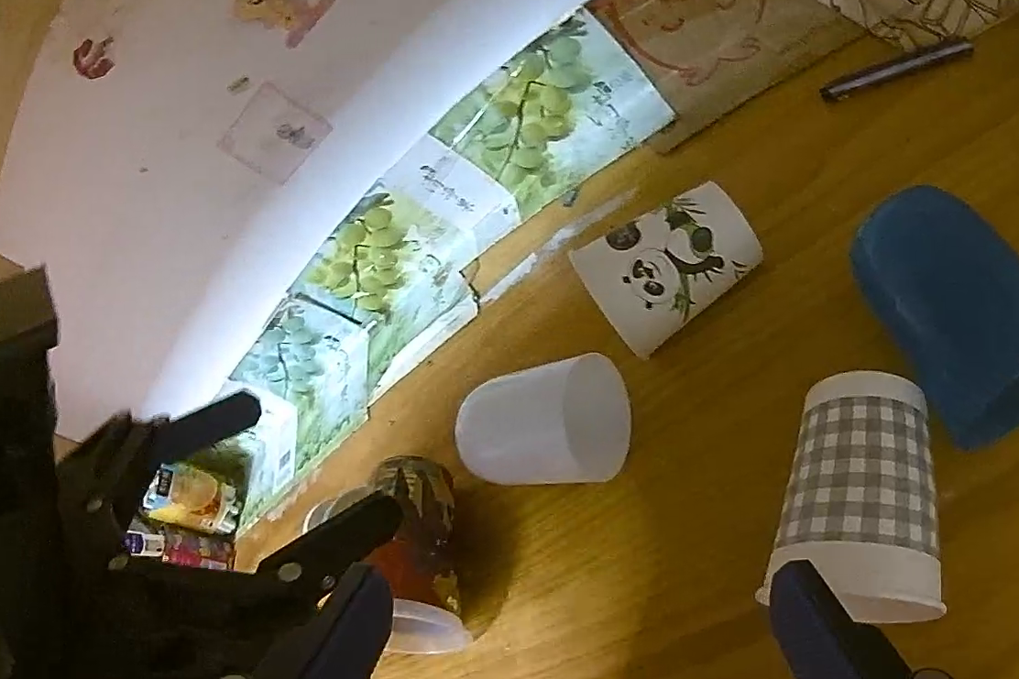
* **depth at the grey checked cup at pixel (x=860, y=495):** 17.0 centimeters.
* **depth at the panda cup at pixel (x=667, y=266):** 26.6 centimeters.
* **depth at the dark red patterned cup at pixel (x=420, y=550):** 31.4 centimeters.
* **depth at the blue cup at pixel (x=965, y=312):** 16.8 centimeters.
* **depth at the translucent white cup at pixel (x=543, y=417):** 28.2 centimeters.
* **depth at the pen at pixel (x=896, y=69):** 26.4 centimeters.
